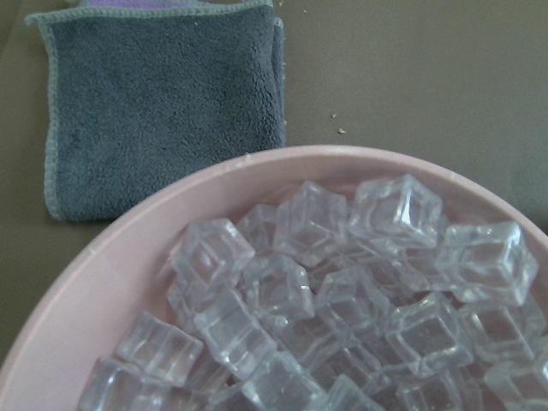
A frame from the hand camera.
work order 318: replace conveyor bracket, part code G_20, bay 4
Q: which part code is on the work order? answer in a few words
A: G_20
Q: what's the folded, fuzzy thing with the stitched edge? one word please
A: cloth
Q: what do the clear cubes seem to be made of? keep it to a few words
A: clear plastic or acrylic, maybe ice
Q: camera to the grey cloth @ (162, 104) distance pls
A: 21.7 centimeters
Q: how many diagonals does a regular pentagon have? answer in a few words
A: five diagonals
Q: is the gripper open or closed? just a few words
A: can't tell, no gripper in view
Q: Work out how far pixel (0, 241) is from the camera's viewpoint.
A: 20.5 centimeters
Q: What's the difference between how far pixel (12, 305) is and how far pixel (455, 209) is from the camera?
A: 5.8 centimeters
